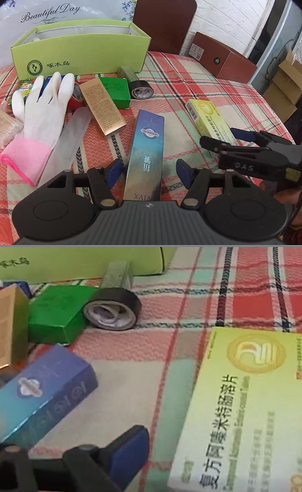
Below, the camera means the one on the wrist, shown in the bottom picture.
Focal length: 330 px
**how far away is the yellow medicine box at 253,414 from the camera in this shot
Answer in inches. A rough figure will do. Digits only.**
5

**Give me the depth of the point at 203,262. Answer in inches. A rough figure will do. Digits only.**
13

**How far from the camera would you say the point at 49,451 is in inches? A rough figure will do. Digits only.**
8

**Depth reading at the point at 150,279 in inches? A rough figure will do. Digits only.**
13

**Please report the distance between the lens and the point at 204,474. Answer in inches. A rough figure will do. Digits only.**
5

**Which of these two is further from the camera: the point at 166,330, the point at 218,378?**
point at 166,330

